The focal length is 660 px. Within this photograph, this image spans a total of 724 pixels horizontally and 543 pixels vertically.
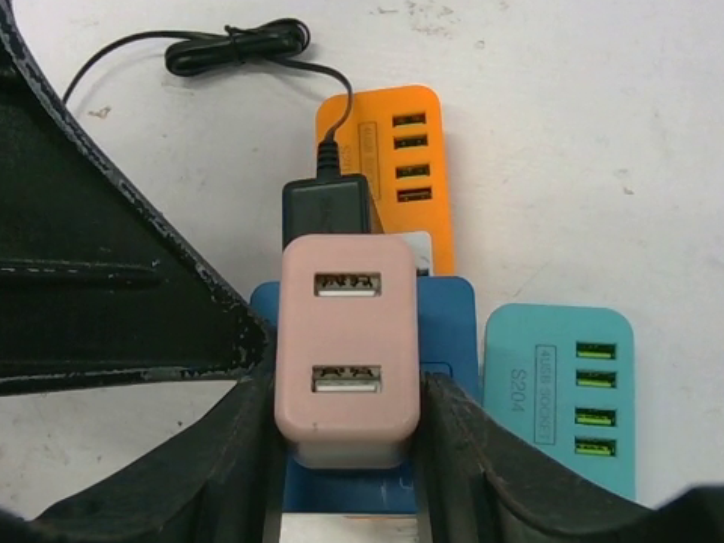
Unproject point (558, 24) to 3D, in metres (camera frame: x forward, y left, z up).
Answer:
(0.293, -0.087, 0.109)

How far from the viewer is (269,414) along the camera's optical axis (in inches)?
4.78

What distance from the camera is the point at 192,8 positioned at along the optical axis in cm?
32.6

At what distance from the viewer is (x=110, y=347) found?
0.473 feet

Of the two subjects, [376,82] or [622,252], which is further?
[376,82]

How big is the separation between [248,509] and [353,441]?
22 mm

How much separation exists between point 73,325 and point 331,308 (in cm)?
6.1

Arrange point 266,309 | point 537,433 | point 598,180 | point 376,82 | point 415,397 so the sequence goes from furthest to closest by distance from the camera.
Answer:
point 376,82 → point 598,180 → point 537,433 → point 266,309 → point 415,397

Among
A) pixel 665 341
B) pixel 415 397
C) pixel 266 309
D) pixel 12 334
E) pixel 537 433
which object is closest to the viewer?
pixel 415 397

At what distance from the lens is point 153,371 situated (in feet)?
0.486

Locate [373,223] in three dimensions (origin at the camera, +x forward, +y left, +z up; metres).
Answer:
(0.189, -0.003, 0.013)

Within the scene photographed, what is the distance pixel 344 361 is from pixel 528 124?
0.197m

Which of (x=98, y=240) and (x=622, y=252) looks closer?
(x=98, y=240)

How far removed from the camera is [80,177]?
0.137m

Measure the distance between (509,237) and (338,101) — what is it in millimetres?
87

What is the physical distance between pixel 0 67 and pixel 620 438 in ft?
0.643

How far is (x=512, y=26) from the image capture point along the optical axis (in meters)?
0.296

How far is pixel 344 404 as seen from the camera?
11.2 cm

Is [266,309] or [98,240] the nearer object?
[98,240]

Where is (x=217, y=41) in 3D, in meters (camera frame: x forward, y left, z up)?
(0.304, 0.066, 0.105)

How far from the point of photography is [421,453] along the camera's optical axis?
0.130 meters

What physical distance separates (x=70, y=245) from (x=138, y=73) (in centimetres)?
20.6

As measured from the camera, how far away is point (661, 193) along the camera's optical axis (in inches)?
10.29
